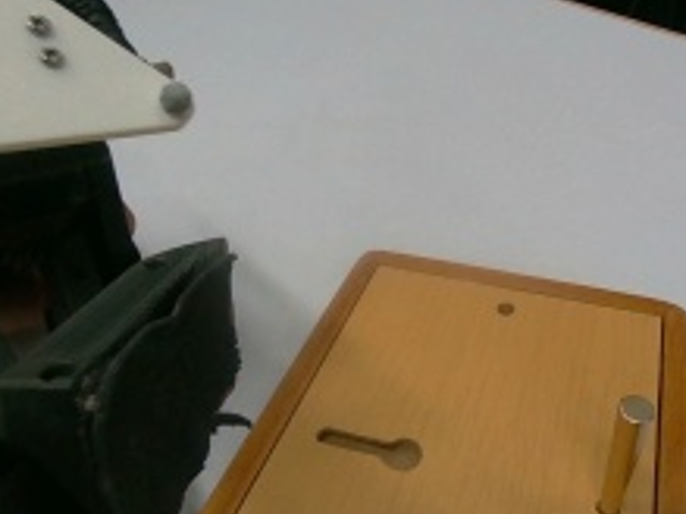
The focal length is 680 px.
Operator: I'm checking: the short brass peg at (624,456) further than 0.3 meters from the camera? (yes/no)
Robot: no
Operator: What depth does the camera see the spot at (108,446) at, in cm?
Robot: 6.7 centimeters
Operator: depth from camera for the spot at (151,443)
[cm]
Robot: 7.4 centimeters
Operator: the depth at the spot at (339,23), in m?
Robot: 0.524 meters
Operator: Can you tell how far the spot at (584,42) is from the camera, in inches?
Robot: 18.5 inches
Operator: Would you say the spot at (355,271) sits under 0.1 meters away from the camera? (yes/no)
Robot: no
